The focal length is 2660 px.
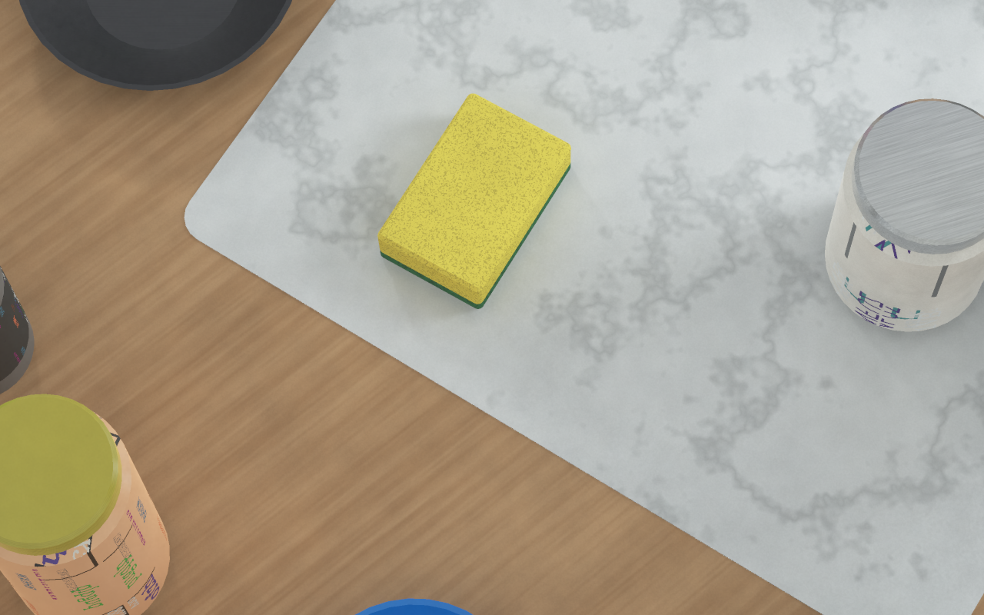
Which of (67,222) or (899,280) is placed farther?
(67,222)

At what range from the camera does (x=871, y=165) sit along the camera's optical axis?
1231 mm

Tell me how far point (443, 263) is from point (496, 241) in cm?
2.8

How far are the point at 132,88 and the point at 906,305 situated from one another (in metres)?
0.404

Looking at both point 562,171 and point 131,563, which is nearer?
point 131,563

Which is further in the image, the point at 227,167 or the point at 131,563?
the point at 227,167

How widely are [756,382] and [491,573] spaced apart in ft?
0.533

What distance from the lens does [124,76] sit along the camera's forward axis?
4.463ft

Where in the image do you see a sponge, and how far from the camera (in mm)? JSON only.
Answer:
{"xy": [474, 201], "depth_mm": 1324}

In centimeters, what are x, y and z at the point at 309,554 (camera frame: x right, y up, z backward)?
(-8.9, -12.0, -129.1)

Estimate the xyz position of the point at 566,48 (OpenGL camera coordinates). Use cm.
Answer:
(3.9, 13.4, -138.2)

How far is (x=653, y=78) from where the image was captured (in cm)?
137.5

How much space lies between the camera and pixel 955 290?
4.178 feet

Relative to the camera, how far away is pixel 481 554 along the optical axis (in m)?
1.289

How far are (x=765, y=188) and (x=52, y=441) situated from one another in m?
0.402

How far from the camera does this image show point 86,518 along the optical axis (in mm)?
1141

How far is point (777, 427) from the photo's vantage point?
130.8cm

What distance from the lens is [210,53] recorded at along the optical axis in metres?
1.373
